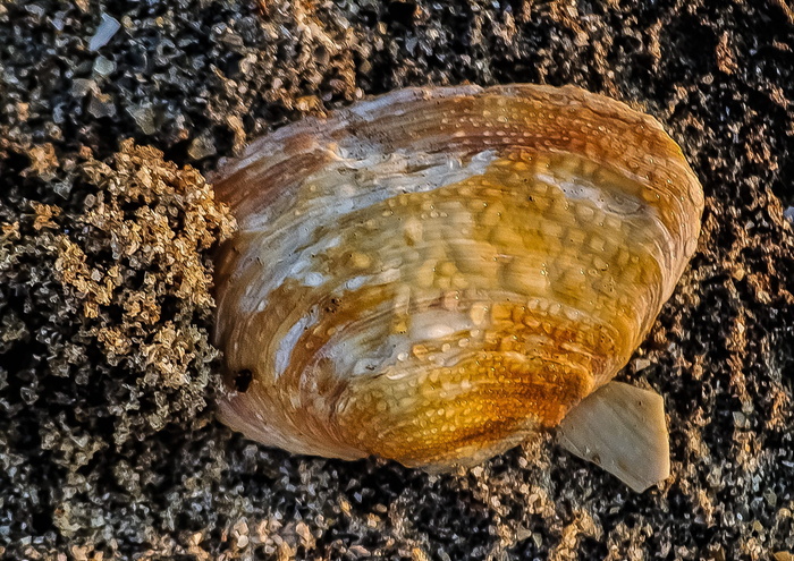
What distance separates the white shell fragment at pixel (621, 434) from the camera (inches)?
2.9 in.
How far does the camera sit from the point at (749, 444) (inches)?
3.0 in.
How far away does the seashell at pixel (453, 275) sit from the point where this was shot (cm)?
6.5 cm.
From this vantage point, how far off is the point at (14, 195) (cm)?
6.4 cm.
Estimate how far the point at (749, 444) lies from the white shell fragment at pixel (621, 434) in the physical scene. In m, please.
0.011 m.
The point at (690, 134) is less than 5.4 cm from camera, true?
No.
